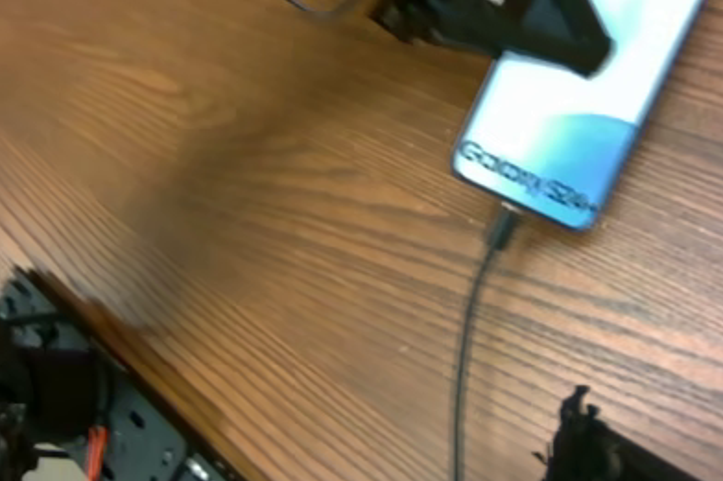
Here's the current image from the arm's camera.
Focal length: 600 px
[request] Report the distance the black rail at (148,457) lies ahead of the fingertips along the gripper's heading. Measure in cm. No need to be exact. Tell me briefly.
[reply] 22 centimeters more.
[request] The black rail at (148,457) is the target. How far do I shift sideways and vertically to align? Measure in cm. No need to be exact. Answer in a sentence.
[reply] Adjust 9 centimeters to the left and 23 centimeters down.
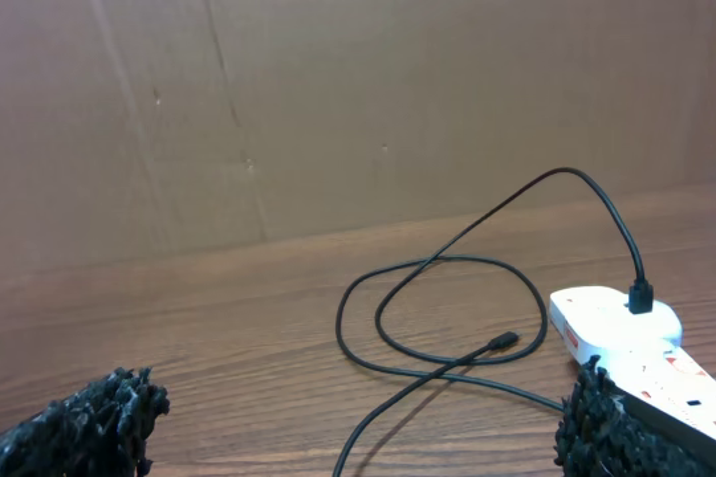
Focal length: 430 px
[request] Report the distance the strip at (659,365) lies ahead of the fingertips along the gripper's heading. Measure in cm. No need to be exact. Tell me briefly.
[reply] 15 centimeters more.
